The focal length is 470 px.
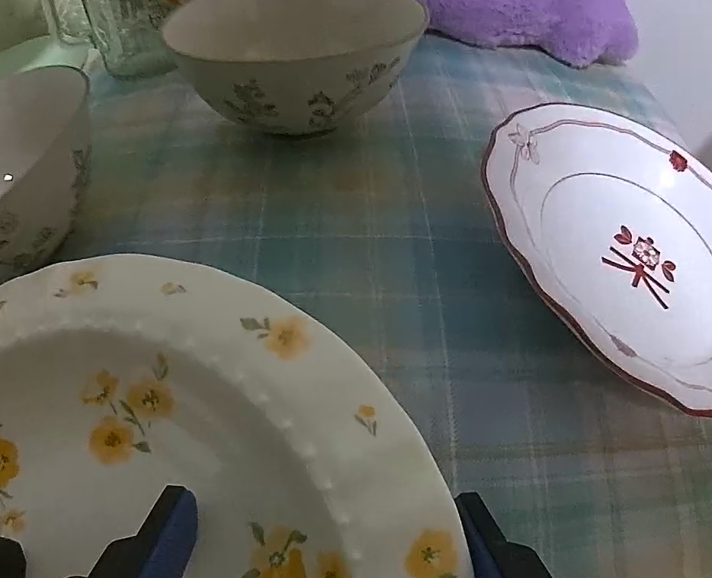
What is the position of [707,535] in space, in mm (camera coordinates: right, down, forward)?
(149, 90, 133)

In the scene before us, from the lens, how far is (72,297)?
0.121 metres

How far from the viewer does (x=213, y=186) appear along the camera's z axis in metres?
0.222

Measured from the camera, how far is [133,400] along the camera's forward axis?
0.120m

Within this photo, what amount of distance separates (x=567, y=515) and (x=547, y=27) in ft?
1.119

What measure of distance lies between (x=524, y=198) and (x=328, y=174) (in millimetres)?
94

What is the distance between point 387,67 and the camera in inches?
7.54

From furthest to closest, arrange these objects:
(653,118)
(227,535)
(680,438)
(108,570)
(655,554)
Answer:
(653,118) → (680,438) → (655,554) → (227,535) → (108,570)

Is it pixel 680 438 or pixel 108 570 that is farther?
pixel 680 438

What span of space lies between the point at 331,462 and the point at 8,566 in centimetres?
10.2

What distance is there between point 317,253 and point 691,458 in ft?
0.603

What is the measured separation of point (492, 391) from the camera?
0.546 feet

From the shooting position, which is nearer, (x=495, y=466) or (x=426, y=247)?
(x=495, y=466)

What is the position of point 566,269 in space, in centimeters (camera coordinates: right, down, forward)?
(9.2, -1.2, 19.4)

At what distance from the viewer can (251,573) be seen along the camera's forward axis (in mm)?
101

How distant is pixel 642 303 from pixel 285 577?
18.7cm

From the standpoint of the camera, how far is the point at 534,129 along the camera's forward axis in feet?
0.700

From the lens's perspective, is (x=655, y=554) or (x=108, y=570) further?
(x=655, y=554)

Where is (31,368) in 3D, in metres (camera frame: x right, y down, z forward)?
(-0.098, 0.020, 0.116)

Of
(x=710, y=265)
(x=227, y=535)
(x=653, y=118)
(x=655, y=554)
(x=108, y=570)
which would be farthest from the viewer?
(x=653, y=118)

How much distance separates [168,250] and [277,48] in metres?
0.136

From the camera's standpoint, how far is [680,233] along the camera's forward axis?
215 millimetres

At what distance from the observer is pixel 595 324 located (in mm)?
149
